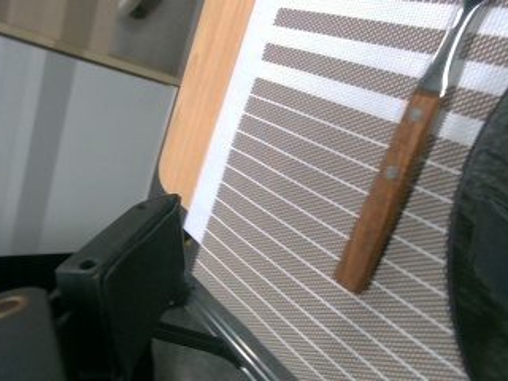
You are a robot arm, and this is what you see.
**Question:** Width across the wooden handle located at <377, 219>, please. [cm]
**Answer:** 1.5

